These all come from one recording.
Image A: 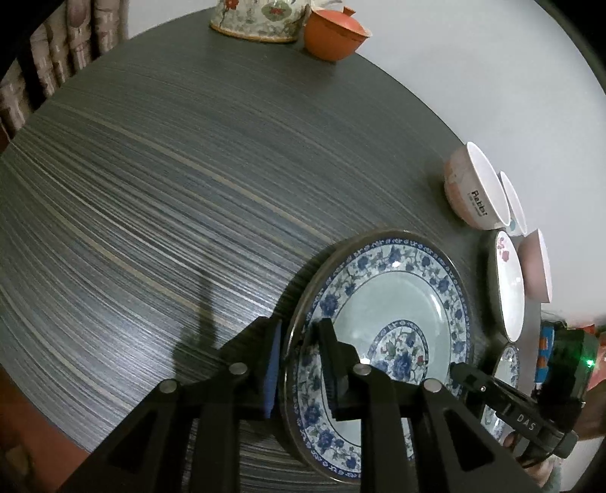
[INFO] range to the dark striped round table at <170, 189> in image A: 11.2 cm
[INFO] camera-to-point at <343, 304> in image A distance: 12.8 cm
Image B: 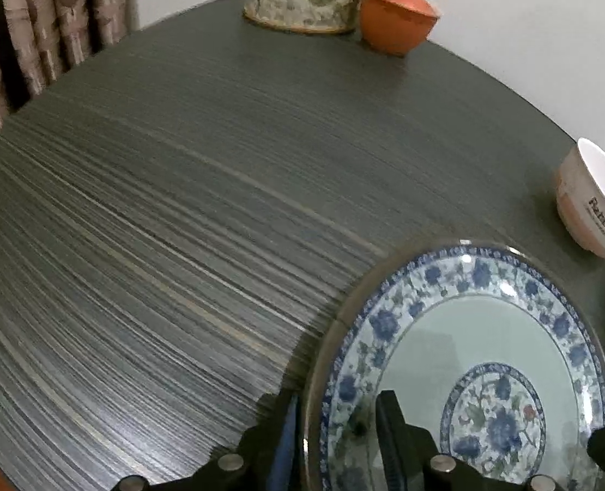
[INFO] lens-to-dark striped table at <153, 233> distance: 16.4 cm
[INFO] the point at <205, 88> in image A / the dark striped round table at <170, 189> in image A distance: 10.4 cm
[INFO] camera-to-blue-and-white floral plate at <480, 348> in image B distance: 14.0 cm
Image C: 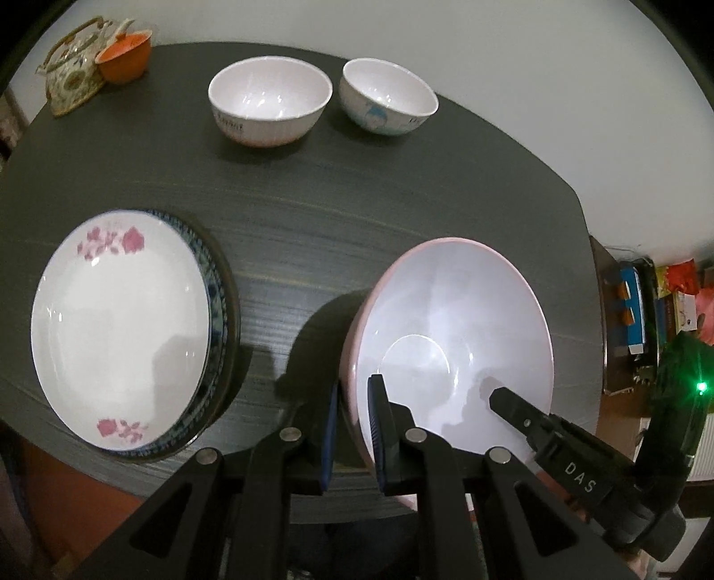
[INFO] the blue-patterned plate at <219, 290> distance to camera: 16.1 cm
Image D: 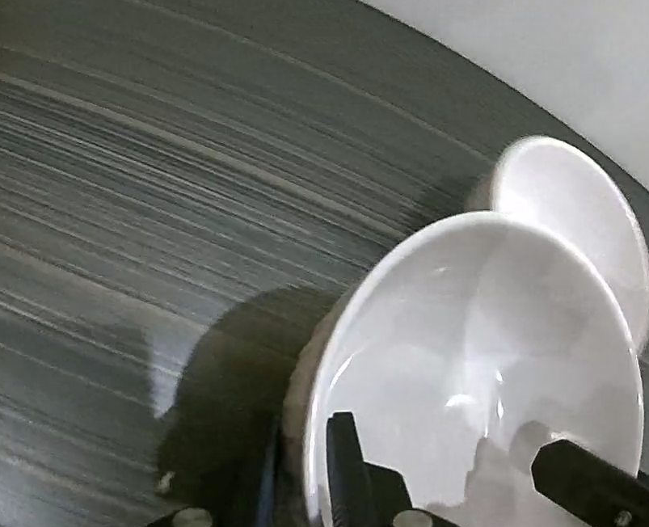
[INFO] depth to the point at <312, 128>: 22.8 cm
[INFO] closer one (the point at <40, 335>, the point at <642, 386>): the point at <40, 335>
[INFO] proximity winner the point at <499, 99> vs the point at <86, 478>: the point at <86, 478>
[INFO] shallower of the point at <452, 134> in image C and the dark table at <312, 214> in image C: the dark table at <312, 214> in image C
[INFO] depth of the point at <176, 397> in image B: 12.5 cm
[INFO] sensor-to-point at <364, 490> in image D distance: 8.3 cm
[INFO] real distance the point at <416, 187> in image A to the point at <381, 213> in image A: 7.6 cm
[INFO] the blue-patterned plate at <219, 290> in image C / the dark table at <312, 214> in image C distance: 10.8 cm
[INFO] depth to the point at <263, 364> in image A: 7.8 cm
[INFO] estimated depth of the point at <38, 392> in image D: 15.5 cm
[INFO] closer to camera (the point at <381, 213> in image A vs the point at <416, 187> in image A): the point at <381, 213> in image A
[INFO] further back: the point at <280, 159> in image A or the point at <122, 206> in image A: the point at <280, 159> in image A
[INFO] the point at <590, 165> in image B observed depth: 22.4 cm
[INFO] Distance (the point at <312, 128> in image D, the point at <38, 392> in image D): 16.4 cm
